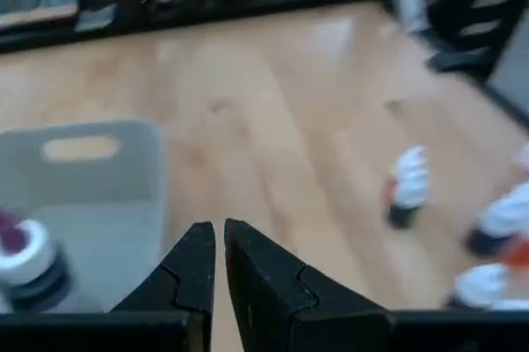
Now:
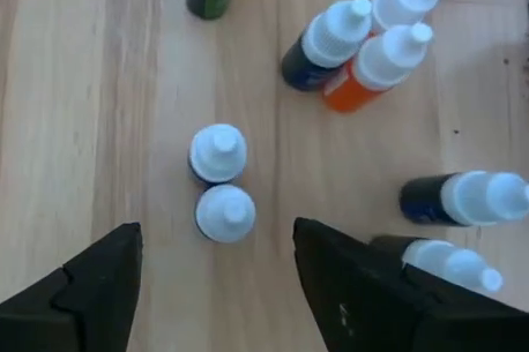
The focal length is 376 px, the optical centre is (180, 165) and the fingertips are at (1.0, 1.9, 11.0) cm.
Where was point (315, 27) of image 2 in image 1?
[487, 216]
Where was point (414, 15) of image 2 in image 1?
out of view
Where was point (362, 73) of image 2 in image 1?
out of view
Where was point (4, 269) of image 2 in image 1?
out of view
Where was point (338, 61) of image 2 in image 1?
[510, 232]
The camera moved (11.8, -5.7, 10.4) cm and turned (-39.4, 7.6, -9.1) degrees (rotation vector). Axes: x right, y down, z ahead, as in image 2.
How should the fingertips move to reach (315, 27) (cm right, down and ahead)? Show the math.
Match in image 1: (487, 216)
Lens distortion: small
Corrected for the turn = (487, 216) rotated by (39.4, -7.6, 9.1) degrees = (447, -7)
Parallax in x = 447 - 315 = 132 px
Pixels from centre = 447 - 180 = 267 px
Depth = (focal length × move right - pixels from centre × move ahead) / parallax = (376 × 11.8 - 267 × 10.4) / 132 = (4436.8 - 2776.8) / 132 = 1660 / 132 = 12.6 cm
Right of the camera = (x - centre x) × depth / focal length = (315 - 180) × 12.6 / 376 = 4.5 cm
Down from the camera = (y - centre y) × depth / focal length = (27 - 165) × 12.6 / 376 = -4.6 cm
From the fingertips = (right, down, depth) - fingertips = (4.5, -4.6, 12.6) - (1.0, 1.9, 11.0) = (3.5, -6.5, 1.6) cm
Would closing now pinch that exact spot? no
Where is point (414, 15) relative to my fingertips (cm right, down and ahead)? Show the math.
Match in image 1: out of view, so can't triangulate
Depth ≈ 11.6 cm
Right of the camera = (x - centre x) × depth / focal length = (414 - 180) × 11.6 / 376 = 7.2 cm
Down from the camera = (y - centre y) × depth / focal length = (15 - 165) × 11.6 / 376 = -4.6 cm
From the fingertips = (right, down, depth) - fingertips = (7.2, -4.6, 11.6) - (1.0, 1.9, 11.0) = (6.2, -6.5, 0.6) cm
Would closing now pinch that exact spot? no
